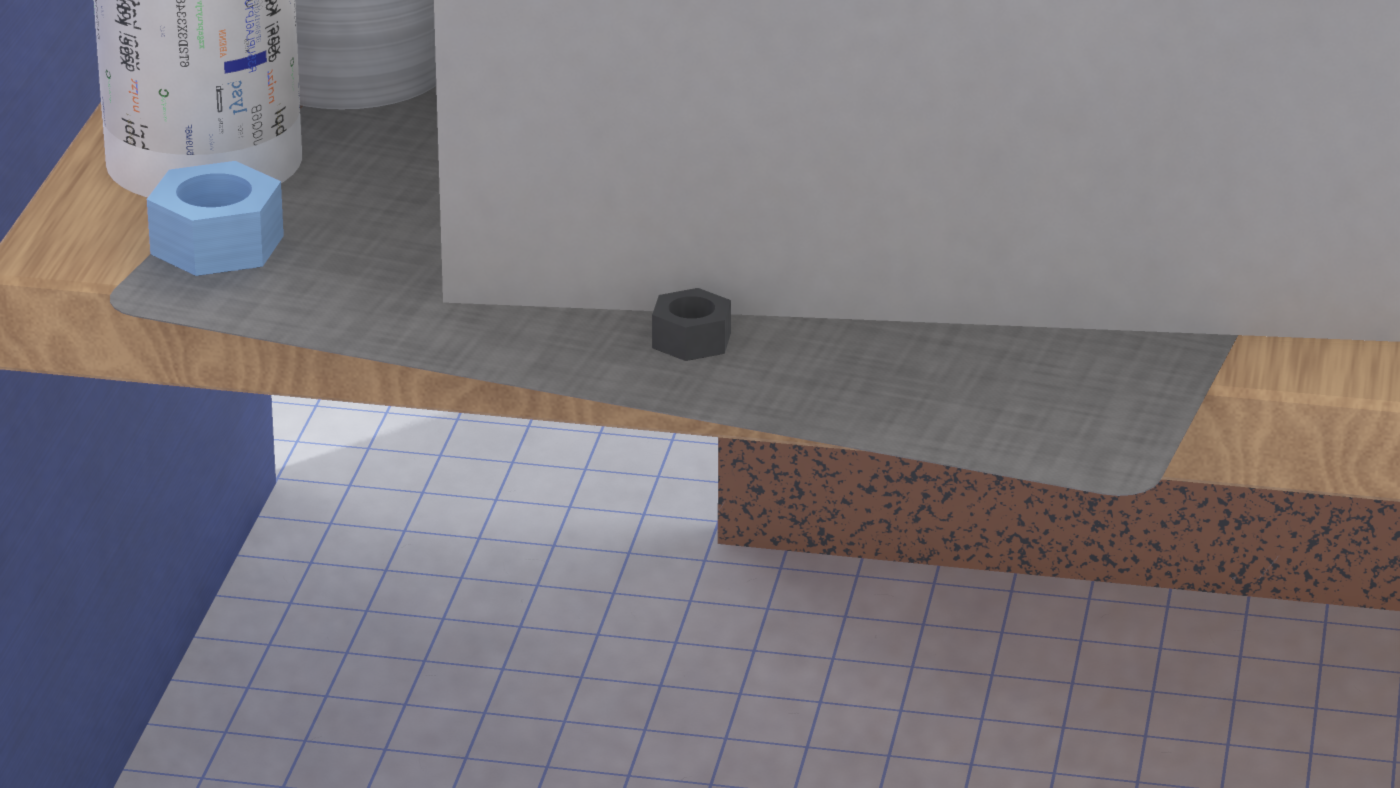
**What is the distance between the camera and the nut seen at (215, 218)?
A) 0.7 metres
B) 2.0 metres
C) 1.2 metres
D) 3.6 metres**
C) 1.2 metres

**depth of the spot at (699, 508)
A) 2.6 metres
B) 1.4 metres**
A) 2.6 metres

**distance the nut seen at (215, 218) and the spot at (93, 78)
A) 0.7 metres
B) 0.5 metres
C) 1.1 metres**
C) 1.1 metres

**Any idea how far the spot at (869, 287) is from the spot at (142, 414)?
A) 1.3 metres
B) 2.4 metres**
A) 1.3 metres

